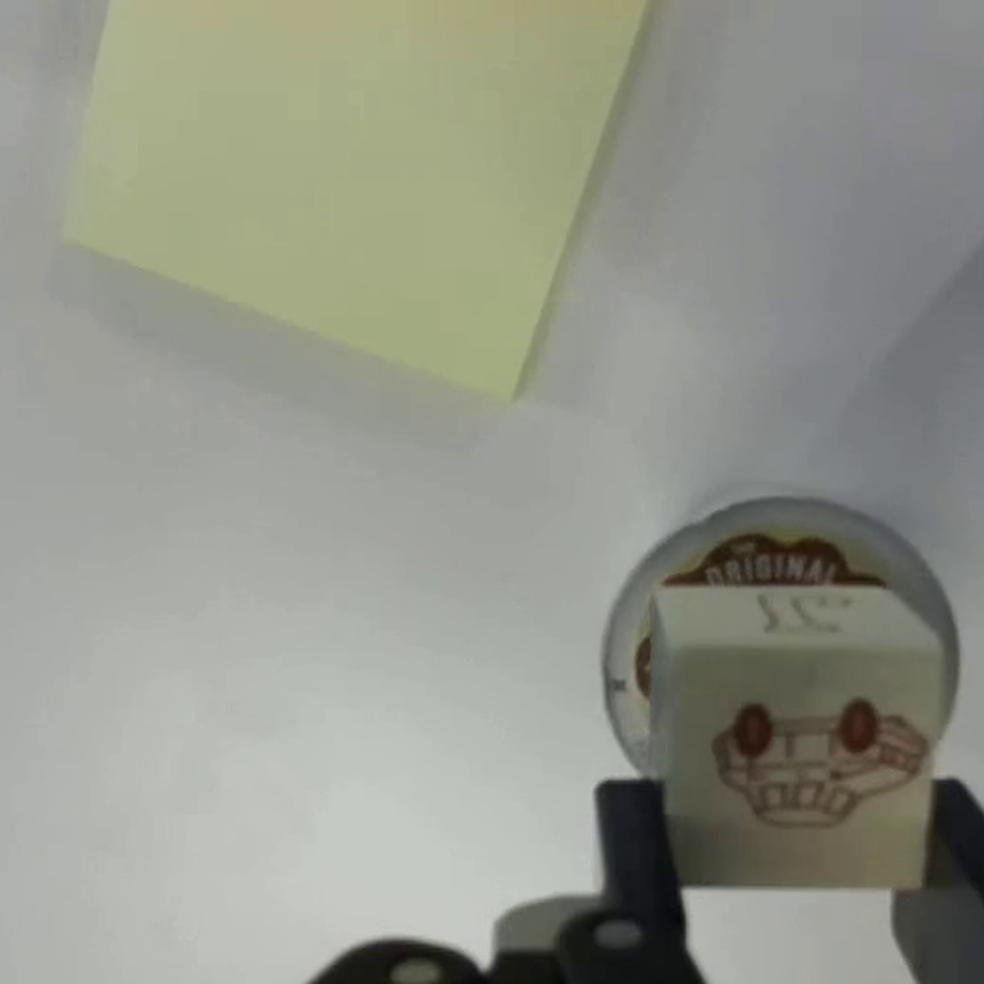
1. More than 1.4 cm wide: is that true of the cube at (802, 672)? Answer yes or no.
yes
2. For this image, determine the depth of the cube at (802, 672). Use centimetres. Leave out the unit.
15.0
